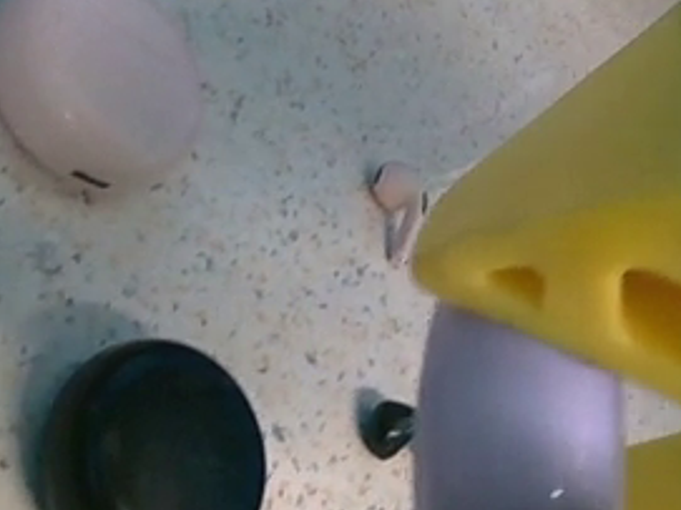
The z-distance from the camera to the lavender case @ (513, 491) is 3.4 in.
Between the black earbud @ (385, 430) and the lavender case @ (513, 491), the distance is 7.1 in.
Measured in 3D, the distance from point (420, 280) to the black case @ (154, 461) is 4.1 in.
